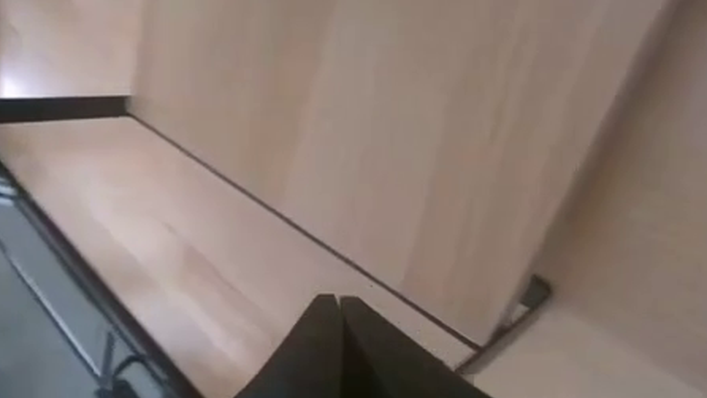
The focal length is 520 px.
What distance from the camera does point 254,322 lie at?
0.948 feet

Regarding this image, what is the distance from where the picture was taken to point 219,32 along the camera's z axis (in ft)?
0.697

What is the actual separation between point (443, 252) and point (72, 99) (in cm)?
20.5

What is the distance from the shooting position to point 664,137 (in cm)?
16.2

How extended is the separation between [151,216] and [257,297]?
10.8 centimetres

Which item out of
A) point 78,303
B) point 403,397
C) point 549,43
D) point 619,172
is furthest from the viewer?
point 78,303

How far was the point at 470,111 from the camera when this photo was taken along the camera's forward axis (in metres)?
0.154

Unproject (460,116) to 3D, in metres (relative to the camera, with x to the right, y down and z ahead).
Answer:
(0.030, -0.023, 0.156)

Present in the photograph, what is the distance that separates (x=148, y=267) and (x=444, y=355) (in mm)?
234

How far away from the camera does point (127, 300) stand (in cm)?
37.8

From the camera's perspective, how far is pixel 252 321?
28.9 centimetres

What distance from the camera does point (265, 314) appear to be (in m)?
0.282

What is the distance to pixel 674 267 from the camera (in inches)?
6.47

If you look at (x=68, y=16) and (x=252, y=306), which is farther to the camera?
(x=68, y=16)

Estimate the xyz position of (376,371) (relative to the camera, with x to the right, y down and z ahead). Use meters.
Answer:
(0.003, 0.024, 0.072)

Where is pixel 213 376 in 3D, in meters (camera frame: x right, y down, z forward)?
(-0.090, 0.114, 0.322)

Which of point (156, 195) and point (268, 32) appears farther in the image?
point (156, 195)

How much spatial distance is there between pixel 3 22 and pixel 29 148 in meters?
0.112

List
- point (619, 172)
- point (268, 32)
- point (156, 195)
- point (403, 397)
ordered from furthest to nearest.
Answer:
point (156, 195), point (268, 32), point (619, 172), point (403, 397)

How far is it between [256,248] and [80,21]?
0.222 m

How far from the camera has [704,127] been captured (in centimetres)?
15.6

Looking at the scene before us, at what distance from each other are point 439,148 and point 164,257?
0.238 meters
